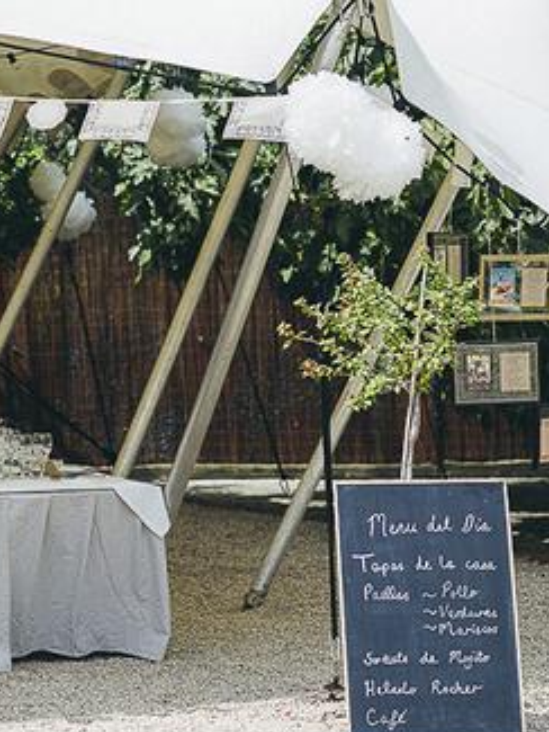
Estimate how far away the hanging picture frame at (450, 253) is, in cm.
833.6
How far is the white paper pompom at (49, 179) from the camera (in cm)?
1289.8
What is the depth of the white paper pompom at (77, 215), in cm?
1316.4
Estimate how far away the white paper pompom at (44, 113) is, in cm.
851.6
